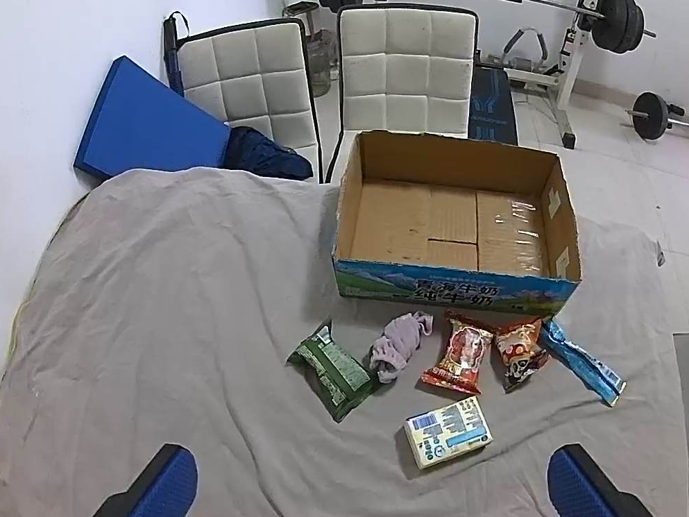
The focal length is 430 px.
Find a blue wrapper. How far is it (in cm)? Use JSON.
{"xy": [594, 371], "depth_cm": 48.3}
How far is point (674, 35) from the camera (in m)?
1.280
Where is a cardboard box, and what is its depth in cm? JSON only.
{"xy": [439, 221], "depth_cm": 58.9}
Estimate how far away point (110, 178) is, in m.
0.633
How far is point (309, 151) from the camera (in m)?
1.038
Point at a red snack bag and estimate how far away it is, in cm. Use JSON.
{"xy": [458, 368], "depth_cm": 48.6}
